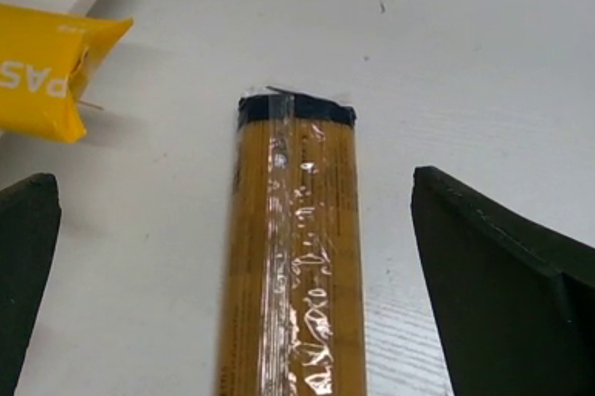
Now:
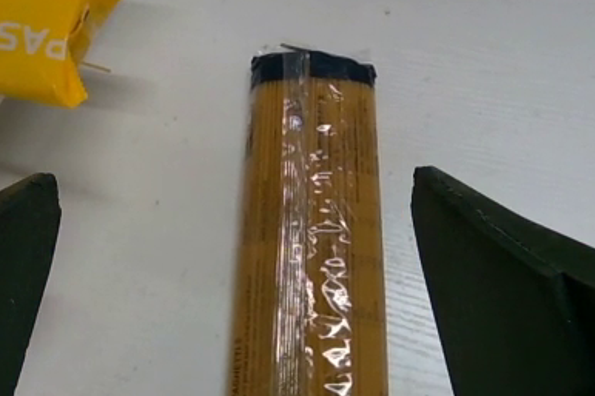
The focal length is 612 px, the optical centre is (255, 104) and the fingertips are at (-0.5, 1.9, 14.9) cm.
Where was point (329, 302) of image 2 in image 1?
[311, 331]
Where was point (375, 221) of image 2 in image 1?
[355, 253]
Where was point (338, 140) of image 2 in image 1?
[320, 178]
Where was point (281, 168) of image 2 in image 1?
[266, 203]
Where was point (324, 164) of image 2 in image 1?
[307, 199]
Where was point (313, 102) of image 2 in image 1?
[297, 141]
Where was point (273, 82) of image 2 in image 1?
[259, 122]
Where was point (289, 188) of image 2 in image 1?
[273, 222]
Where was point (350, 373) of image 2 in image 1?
out of view
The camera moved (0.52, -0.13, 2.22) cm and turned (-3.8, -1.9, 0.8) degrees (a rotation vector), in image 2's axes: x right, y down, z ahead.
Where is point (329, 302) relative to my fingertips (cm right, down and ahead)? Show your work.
Match in image 1: (311, 331)
Lens distortion: small
With the camera's turn undone = (311, 331) rotated by (3.8, 1.9, -0.8) degrees = (333, 286)
Shift in y = 286 - 302 = -16 px
Pixels from centre = 286 - 104 = 182 px
Depth = (focal length * move down - pixels from centre * move ahead) / shift = (612 * (-0.13) - 182 * 2.22) / (-16) = (-79.56 - 404.04) / (-16) = -483.6 / (-16) = 30.2 cm
Right of the camera = (x - centre x) * depth / focal length = (329 - 255) * 30.2 / 612 = 3.7 cm
Down from the camera = (y - centre y) * depth / focal length = (302 - 104) * 30.2 / 612 = 9.8 cm
From the fingertips = (right, down, depth) - fingertips = (3.7, 9.8, 30.2) - (-0.5, 1.9, 14.9) = (4.2, 7.9, 15.3) cm
Between the fingers? no
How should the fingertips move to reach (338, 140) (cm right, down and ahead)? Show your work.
Match in image 1: (320, 178)
Lens distortion: small
With the camera's turn undone = (320, 178) rotated by (3.8, 1.9, -0.8) degrees = (341, 136)
Shift in y = 136 - 140 = -4 px, too small to triangulate
Depth by eye ~ 34.4 cm
Right of the camera = (x - centre x) * depth / focal length = (338 - 255) * 34.4 / 612 = 4.7 cm
Down from the camera = (y - centre y) * depth / focal length = (140 - 104) * 34.4 / 612 = 2.0 cm
From the fingertips = (right, down, depth) - fingertips = (4.7, 2.0, 34.4) - (-0.5, 1.9, 14.9) = (5.2, 0.1, 19.5) cm
Between the fingers? no
